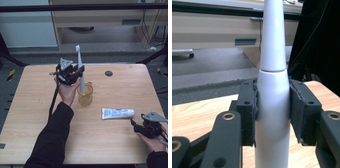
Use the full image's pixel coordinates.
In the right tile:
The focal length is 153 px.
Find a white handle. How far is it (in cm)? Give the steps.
Pixel: (273, 115)
Opposite edges: (257, 83), (288, 84)
Size in the image = √((288 − 257)² + (84 − 83)²) = 31 px
True size ≈ 2.0 cm
Distance = focal length × true size ÷ size in the image = 153 × 2.0 ÷ 31 = 9.9 cm
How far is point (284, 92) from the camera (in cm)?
9.3
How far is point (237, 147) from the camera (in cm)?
5.3
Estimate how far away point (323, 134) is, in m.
0.07
